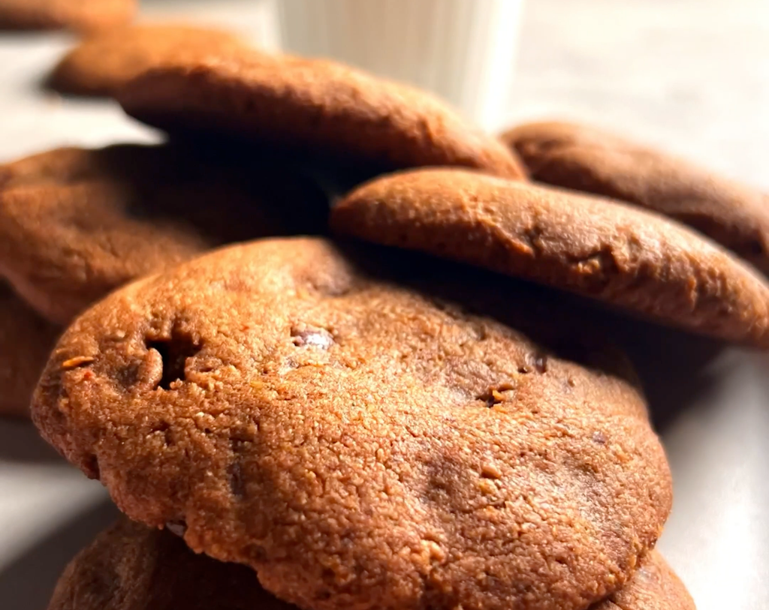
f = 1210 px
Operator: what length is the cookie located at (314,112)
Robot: 64 mm
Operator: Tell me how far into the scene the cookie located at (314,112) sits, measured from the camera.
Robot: 189 mm
